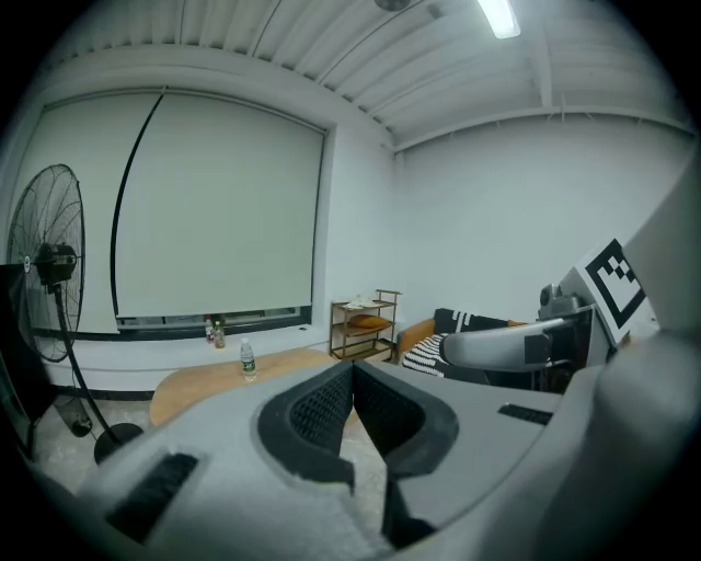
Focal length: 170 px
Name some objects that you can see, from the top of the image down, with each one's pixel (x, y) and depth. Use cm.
wooden shelf cart: [387, 299], 211.7 cm
orange cushion: [368, 321], 167.1 cm
clear plastic water bottle: [246, 356], 69.6 cm
black and white blanket: [425, 357], 122.2 cm

